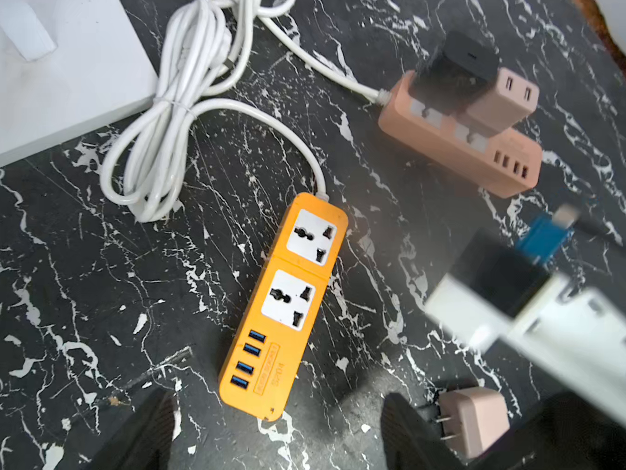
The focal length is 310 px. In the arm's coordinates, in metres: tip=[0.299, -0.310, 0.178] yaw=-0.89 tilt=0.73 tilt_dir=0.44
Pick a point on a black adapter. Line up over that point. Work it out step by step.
Black adapter: at (455, 73)
Spot straight below the gripper: (241, 356)
Offset right in the image ≈ 0.158 m
Offset up in the image ≈ 0.200 m
Image right, in the arm's axes = (cos(yaw), sin(yaw)) = (cos(-0.89), sin(-0.89)) = (0.629, -0.777)
Image up, in the arm's axes = (-sin(yaw), cos(yaw)) = (0.777, 0.629)
Move = offset right * image right + offset up * image up = 0.158 * (0.629, -0.777) + 0.200 * (0.777, 0.629) = (0.255, 0.003) m
Goal = tip + move = (0.299, -0.310) + (0.255, 0.003) = (0.554, -0.307) m
Distance to move = sqrt(0.255^2 + 0.003^2) = 0.255 m
Lined up before the move (within 0.02 m)? 0.255 >= 0.02, so no
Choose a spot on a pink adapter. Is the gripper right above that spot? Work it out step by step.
Pink adapter: at (503, 101)
Spot straight below the gripper: (241, 356)
Offset right in the image ≈ 0.201 m
Offset up in the image ≈ 0.183 m
Image right, in the arm's axes = (cos(yaw), sin(yaw)) = (cos(-0.89), sin(-0.89)) = (0.629, -0.777)
Image up, in the arm's axes = (-sin(yaw), cos(yaw)) = (0.777, 0.629)
Move = offset right * image right + offset up * image up = 0.201 * (0.629, -0.777) + 0.183 * (0.777, 0.629) = (0.269, -0.041) m
Goal = tip + move = (0.299, -0.310) + (0.269, -0.041) = (0.568, -0.351) m
Distance to move = sqrt(0.269^2 + (-0.041)^2) = 0.272 m
Lined up (within 0.02 m)? 0.272 >= 0.02, so no
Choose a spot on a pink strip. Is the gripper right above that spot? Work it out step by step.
Pink strip: at (462, 138)
Spot straight below the gripper: (241, 356)
Offset right in the image ≈ 0.196 m
Offset up in the image ≈ 0.174 m
Image right, in the arm's axes = (cos(yaw), sin(yaw)) = (cos(-0.89), sin(-0.89)) = (0.629, -0.777)
Image up, in the arm's axes = (-sin(yaw), cos(yaw)) = (0.777, 0.629)
Move = offset right * image right + offset up * image up = 0.196 * (0.629, -0.777) + 0.174 * (0.777, 0.629) = (0.258, -0.043) m
Goal = tip + move = (0.299, -0.310) + (0.258, -0.043) = (0.557, -0.353) m
Distance to move = sqrt(0.258^2 + (-0.043)^2) = 0.262 m
Lined up (within 0.02 m)? 0.262 >= 0.02, so no
